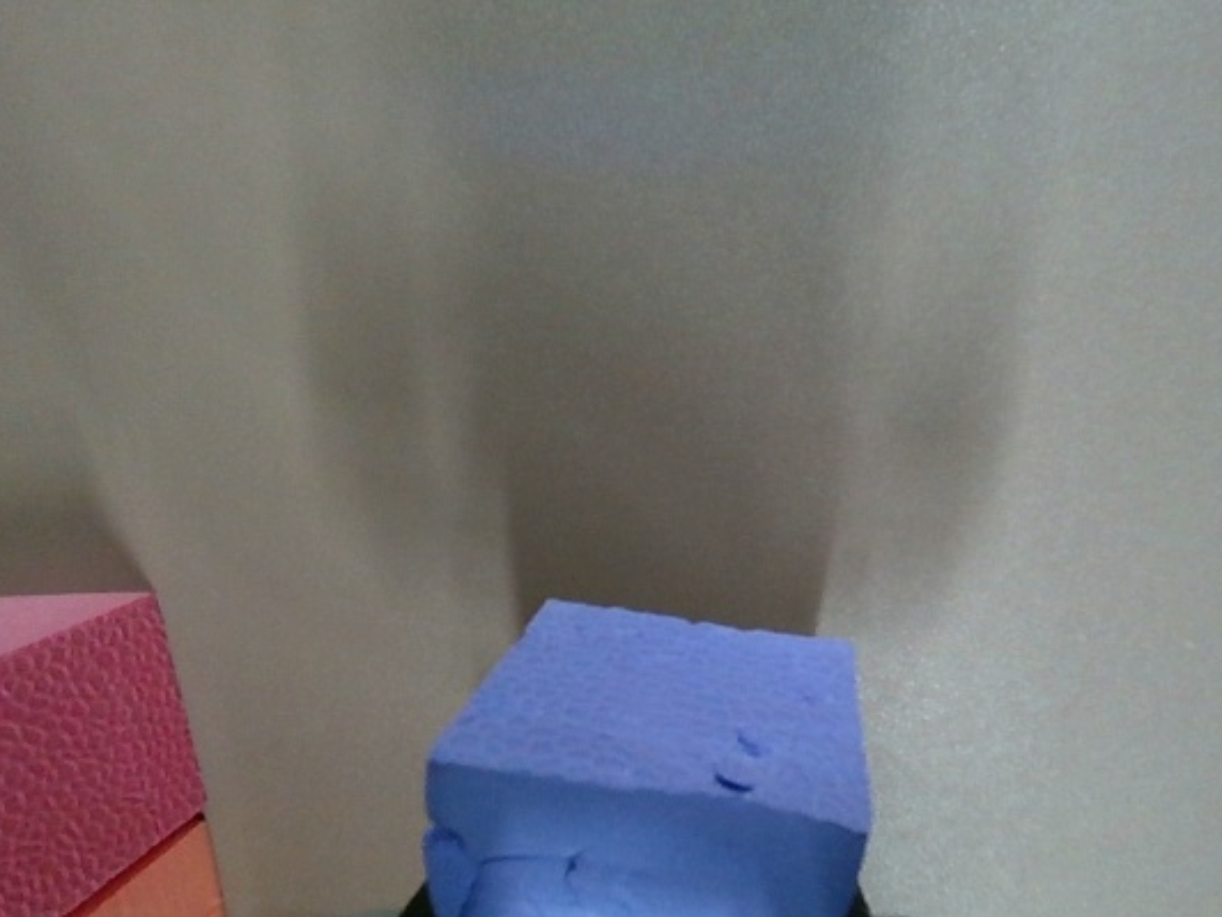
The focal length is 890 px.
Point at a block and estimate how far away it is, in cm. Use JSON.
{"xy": [646, 791], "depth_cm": 11.5}
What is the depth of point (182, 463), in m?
0.204
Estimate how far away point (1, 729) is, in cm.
17.6
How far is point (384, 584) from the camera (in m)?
0.206
